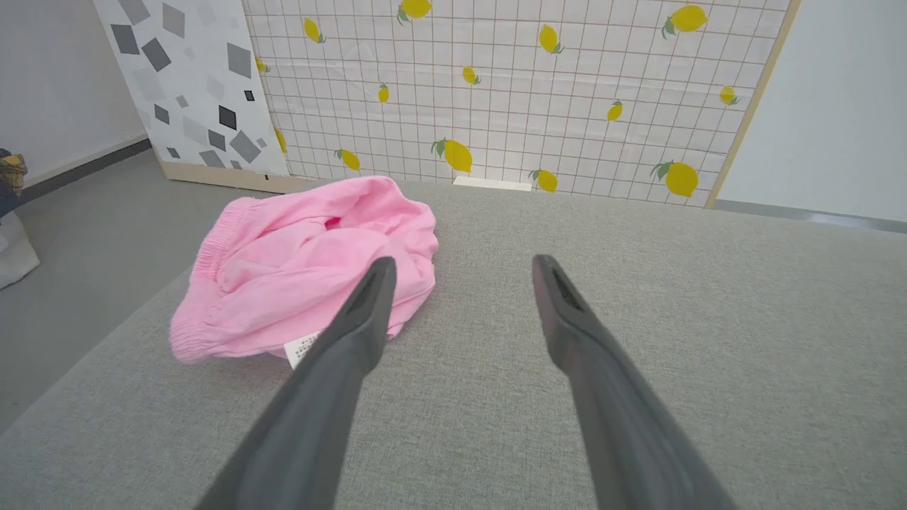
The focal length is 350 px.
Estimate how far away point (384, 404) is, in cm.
21.8
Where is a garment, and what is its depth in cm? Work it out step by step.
Location: (291, 248)
Opposite edges: (188, 290), (437, 246)
Apparent size = sqrt((437 - 188)**2 + (290 - 246)**2) = 253 px
True size ~ 18.5 cm
Depth = focal length * true size / apparent size = 350 * 18.5 / 253 = 25.6 cm
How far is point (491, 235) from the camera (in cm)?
36.4
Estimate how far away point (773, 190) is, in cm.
99.1
